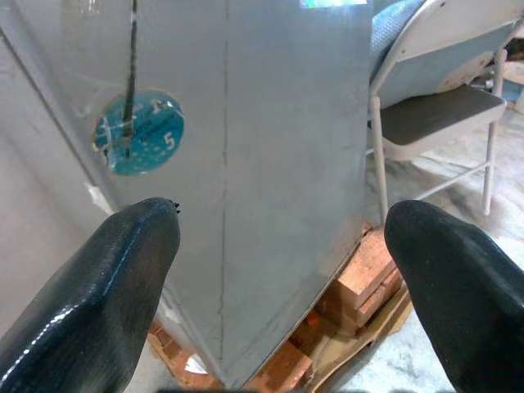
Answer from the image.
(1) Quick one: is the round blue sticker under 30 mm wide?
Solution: no
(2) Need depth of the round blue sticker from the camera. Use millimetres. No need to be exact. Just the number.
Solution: 268
